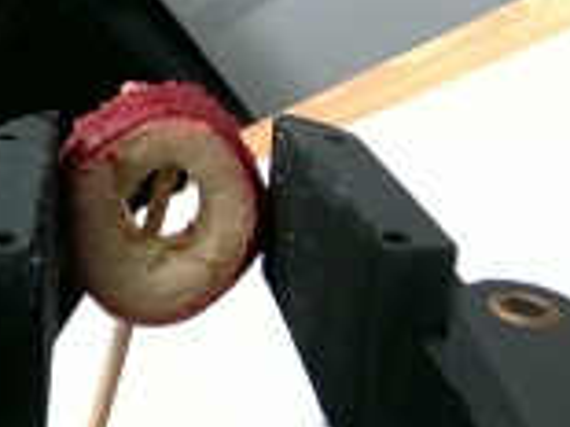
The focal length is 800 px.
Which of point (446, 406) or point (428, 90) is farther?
point (428, 90)

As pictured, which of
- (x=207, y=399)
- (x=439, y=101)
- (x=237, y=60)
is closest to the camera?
(x=207, y=399)

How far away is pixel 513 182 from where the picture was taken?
13.41 inches

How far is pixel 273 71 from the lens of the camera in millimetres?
1806

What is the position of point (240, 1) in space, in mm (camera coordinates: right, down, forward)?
(-95, -456, 1716)

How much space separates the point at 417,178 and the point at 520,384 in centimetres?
33.0

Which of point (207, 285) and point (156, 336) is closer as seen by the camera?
point (207, 285)

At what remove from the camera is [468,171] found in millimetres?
367

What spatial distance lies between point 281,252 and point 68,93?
1.43 m

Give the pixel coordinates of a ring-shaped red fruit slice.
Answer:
(163, 200)

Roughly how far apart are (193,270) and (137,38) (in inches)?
56.09

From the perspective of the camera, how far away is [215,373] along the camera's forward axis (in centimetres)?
39.2

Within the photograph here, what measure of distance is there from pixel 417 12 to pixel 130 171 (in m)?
1.61

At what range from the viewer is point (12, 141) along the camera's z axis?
0.316 feet

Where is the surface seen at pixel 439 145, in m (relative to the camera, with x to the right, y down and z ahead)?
(0.070, -0.033, 0.400)

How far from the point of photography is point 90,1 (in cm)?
139.9

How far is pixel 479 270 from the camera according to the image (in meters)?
0.32

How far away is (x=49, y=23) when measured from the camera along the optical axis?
1.45 m
